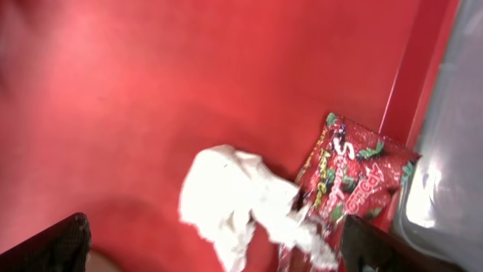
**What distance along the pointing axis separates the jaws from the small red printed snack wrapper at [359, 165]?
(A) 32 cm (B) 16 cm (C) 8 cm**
C

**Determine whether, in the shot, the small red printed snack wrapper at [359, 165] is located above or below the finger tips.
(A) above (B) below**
A

